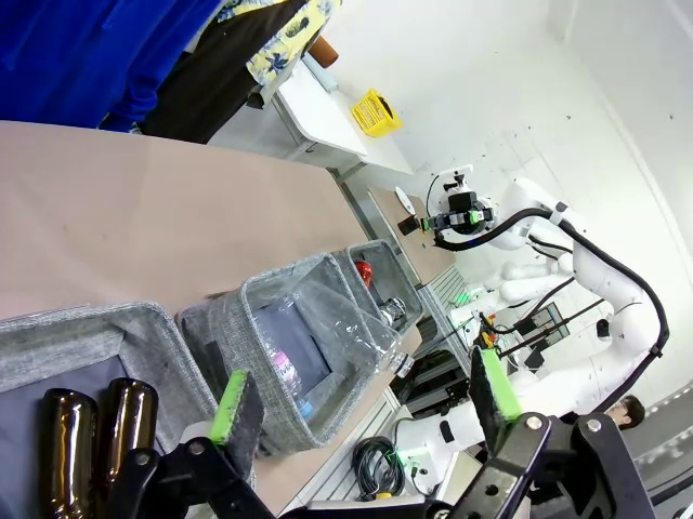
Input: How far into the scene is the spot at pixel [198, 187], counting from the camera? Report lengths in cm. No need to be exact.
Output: About 63 centimetres from the camera.
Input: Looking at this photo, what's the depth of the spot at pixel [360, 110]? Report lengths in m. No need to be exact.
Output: Estimated at 2.22 metres.
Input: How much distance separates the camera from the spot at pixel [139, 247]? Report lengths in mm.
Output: That's 468 millimetres.
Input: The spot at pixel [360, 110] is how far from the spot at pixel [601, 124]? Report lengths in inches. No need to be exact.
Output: 86 inches
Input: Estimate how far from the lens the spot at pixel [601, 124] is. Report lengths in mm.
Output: Depth: 2711 millimetres.
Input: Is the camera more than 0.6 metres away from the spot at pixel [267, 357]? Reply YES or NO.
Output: NO.
